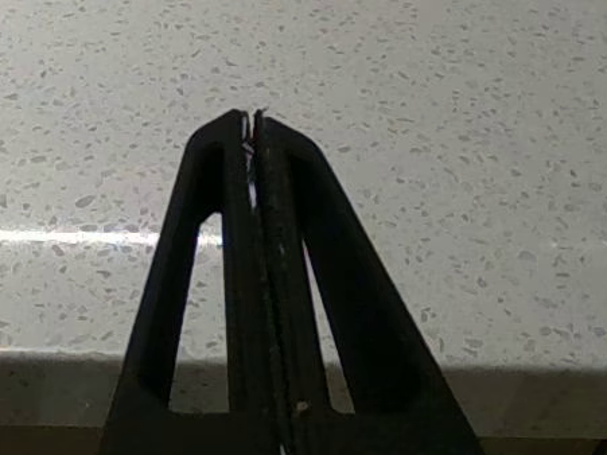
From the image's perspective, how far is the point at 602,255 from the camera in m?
0.292

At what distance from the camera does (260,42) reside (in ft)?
1.164

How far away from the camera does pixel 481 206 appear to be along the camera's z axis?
30.1 centimetres

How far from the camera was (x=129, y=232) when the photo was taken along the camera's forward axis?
27.4cm

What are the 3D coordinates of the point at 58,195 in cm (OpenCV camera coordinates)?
(-8.2, -1.1, 28.3)

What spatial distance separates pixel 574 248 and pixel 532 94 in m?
0.077

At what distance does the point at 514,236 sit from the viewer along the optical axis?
293mm

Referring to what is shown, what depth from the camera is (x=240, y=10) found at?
37.0 centimetres

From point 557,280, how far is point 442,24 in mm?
138

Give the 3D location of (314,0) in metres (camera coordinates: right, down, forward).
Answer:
(0.004, -0.100, 0.379)

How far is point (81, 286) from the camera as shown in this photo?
0.848 ft

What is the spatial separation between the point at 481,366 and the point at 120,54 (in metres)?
0.185

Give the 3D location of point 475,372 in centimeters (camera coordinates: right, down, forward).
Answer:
(4.8, 4.1, 25.9)

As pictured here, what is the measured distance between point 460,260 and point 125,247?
0.106 meters

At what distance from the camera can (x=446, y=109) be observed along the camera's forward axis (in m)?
0.334

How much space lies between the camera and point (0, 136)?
0.990ft
